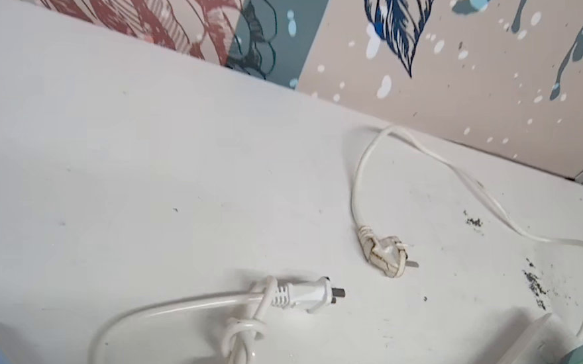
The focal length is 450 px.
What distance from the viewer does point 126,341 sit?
0.24m

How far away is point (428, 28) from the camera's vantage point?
54.8cm

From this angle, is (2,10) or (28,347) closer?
(28,347)

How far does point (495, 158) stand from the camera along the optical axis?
2.118ft

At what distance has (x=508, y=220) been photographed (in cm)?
53.6

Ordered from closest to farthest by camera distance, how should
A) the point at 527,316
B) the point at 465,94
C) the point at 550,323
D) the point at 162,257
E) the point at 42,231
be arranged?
the point at 42,231, the point at 162,257, the point at 550,323, the point at 527,316, the point at 465,94

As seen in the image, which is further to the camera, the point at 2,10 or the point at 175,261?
the point at 2,10

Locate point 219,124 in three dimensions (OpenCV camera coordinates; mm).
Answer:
(-65, -47, 418)

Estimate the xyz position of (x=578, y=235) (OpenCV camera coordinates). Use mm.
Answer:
(396, 71, 610)

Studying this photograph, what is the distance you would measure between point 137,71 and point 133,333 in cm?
24.2

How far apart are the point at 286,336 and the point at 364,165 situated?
23.5cm

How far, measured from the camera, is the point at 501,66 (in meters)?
0.60

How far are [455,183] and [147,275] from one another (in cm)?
39.7

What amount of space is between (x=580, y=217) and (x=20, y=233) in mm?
698

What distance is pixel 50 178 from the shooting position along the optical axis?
0.30 metres

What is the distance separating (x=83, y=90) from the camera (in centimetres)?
37.0

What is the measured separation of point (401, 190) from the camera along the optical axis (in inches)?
19.04

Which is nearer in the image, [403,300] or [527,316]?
[403,300]

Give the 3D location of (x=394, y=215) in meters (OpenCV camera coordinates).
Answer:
(0.103, 0.033, 0.445)

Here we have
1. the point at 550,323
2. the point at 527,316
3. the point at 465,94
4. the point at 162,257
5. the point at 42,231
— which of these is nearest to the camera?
the point at 42,231

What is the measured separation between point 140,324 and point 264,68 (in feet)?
1.12

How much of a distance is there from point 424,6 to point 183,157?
0.33 meters

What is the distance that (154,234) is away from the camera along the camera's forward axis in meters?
0.30
